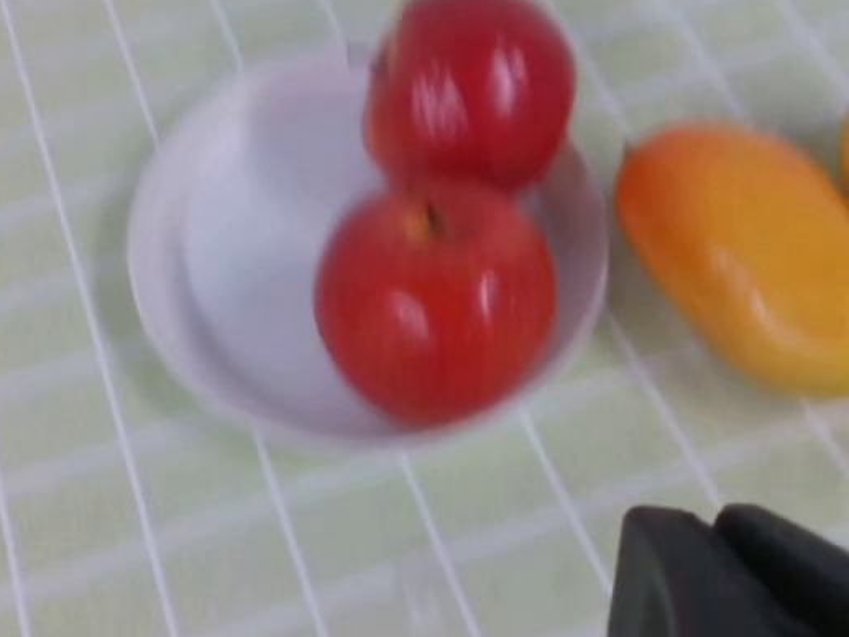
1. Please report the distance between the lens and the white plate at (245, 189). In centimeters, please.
approx. 42.1 cm
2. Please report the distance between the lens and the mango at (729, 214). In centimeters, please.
approx. 33.9 cm
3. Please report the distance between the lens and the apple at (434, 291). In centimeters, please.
approx. 30.9 cm
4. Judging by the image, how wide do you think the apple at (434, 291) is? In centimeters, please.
approx. 8.0 cm
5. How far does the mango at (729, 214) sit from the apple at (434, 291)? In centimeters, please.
approx. 11.1 cm
